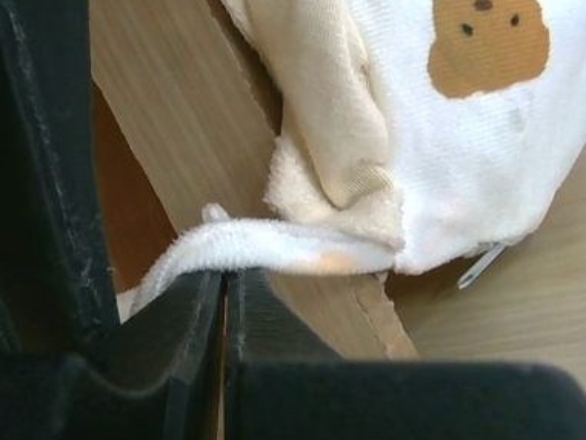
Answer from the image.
the point at (265,17) or the point at (133,331) in front:
The point at (133,331)
the point at (94,279) depth:
0.087 metres
depth of the point at (136,406):
0.043 metres
depth reading for the point at (517,168):
0.167 metres
